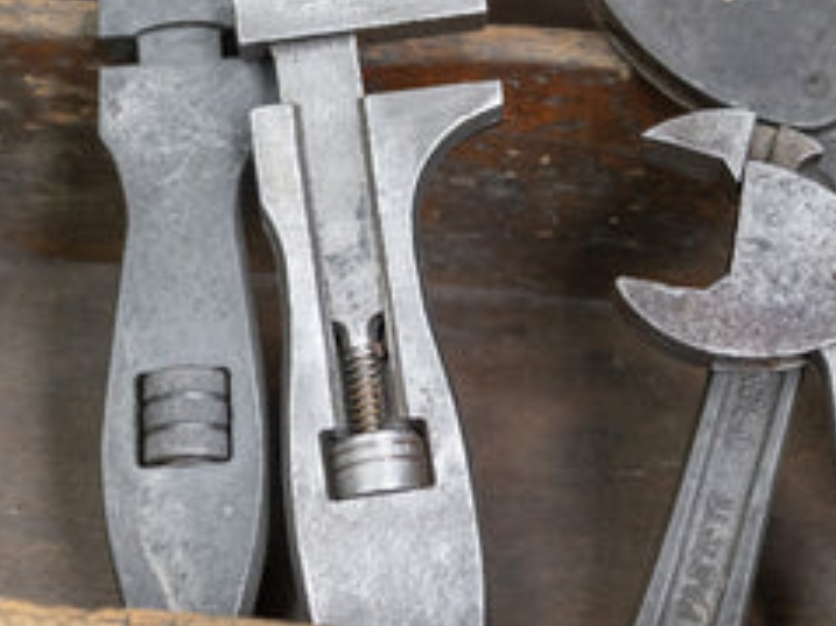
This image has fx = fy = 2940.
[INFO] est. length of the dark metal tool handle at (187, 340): 0.118 m
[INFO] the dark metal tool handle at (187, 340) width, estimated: 0.031 m
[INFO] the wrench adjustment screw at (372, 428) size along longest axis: 0.036 m
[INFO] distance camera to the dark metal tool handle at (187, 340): 0.645 m
